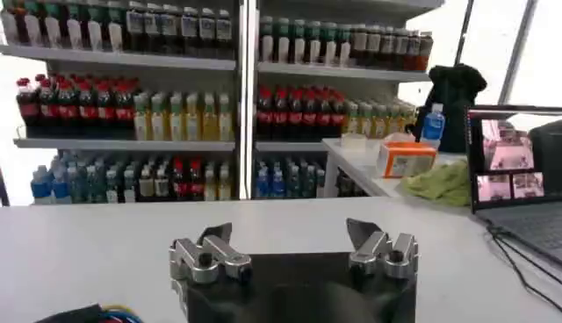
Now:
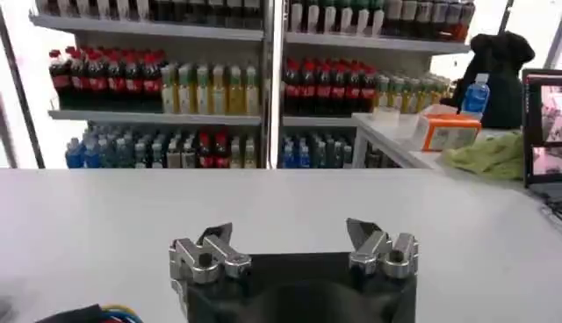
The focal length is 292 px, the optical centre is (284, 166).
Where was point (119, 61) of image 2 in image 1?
[91, 89]
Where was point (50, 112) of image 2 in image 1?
[16, 141]
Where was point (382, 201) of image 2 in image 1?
[338, 232]
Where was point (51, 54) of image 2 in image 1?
[19, 83]
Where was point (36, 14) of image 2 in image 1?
[4, 43]
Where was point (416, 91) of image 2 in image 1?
[384, 116]
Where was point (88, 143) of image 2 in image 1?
[56, 171]
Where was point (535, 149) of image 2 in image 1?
[479, 178]
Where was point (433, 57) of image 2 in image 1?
[399, 84]
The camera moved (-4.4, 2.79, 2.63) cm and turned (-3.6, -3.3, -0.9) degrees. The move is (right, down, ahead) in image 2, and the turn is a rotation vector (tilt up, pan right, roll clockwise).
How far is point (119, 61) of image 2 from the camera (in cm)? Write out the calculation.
In image 1: (91, 89)
Lens distortion: small
With the camera's turn undone = (91, 89) rotated by (3.6, 3.3, 0.9) degrees = (112, 69)
Parallax in y = 69 - 61 = 8 px, too small to triangulate
Estimated depth ~ 121.8 cm
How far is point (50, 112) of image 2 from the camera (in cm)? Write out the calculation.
In image 1: (16, 141)
Lens distortion: small
With the camera's turn undone = (16, 141) rotated by (3.6, 3.3, 0.9) degrees = (44, 120)
Parallax in y = 120 - 112 = 8 px, too small to triangulate
Estimated depth ~ 121.2 cm
